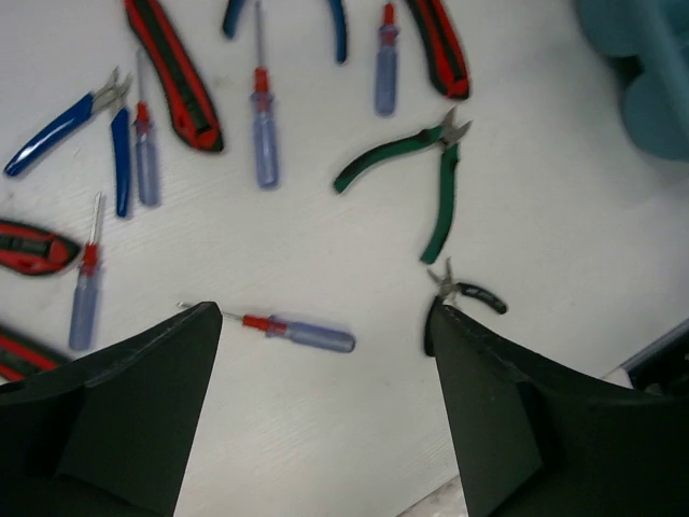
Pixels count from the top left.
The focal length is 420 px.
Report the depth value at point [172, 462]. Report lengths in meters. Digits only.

0.110

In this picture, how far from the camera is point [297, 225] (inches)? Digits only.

15.1

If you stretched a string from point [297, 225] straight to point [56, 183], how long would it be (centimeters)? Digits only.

19.8

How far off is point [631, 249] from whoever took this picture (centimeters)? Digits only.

47.3

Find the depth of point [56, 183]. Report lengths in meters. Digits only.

0.335

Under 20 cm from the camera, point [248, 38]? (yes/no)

No.

